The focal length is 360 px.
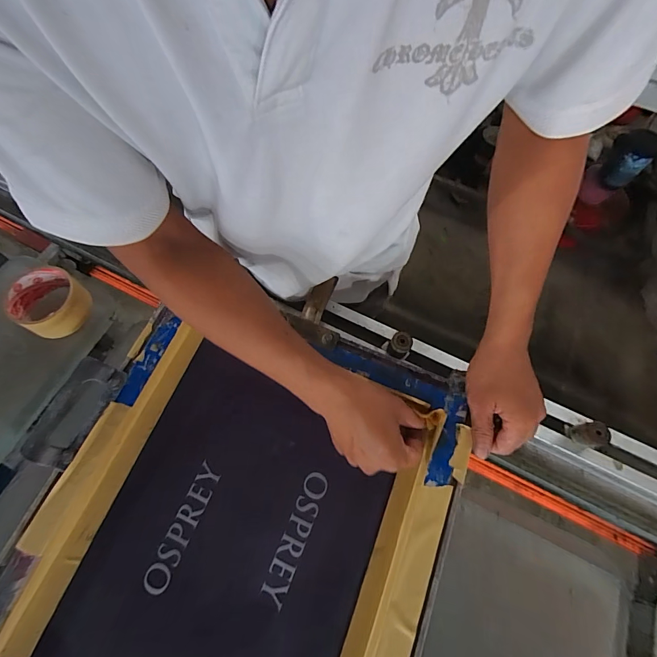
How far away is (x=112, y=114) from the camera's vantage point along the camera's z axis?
191 mm

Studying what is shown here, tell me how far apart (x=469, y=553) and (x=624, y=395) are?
1.360 metres

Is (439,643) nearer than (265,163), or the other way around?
(265,163)

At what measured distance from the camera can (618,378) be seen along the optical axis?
1437 mm

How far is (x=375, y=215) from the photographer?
31.6 cm

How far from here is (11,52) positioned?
15.9 cm

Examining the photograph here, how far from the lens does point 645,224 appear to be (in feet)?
5.063

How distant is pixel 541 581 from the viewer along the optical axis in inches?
16.12

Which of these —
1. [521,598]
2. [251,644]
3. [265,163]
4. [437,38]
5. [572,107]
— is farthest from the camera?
[521,598]

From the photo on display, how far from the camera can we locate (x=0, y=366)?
439 mm

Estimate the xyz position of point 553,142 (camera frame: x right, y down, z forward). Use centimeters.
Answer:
(20.2, -16.8, 33.2)

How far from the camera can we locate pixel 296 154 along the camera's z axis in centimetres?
23.5

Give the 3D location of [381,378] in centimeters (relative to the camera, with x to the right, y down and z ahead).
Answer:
(6.0, 5.6, 42.7)

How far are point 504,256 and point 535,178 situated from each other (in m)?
0.076

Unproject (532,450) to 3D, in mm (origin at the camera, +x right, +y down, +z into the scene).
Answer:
(244, 146, 458)

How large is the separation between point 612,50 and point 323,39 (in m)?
0.196

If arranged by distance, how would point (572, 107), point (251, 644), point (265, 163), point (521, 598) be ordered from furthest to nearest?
point (521, 598) > point (251, 644) > point (572, 107) > point (265, 163)

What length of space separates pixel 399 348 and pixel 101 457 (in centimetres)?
35.3

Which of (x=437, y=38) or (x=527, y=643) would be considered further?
(x=527, y=643)

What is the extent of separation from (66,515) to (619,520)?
23.64 inches

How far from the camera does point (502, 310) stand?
1.258 ft
